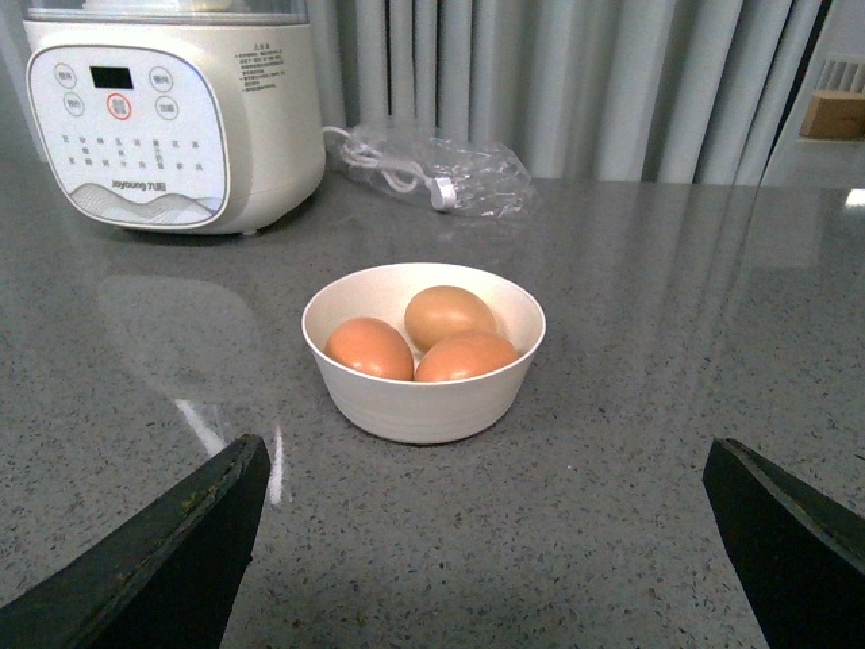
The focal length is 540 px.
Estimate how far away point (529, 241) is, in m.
0.495
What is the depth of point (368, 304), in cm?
30.7
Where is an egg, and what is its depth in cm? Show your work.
Pixel: (368, 345)
Edge pixels: (331, 333), (413, 360)
Apparent size = sqrt((413 - 331)^2 + (360 - 333)^2) = 86 px
Physical size: about 4.4 cm
Distance from the camera = focal length * physical size / apparent size = 540 * 4.4 / 86 = 27.6 cm
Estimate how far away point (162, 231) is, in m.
0.448
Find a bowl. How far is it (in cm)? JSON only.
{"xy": [400, 411], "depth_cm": 23.5}
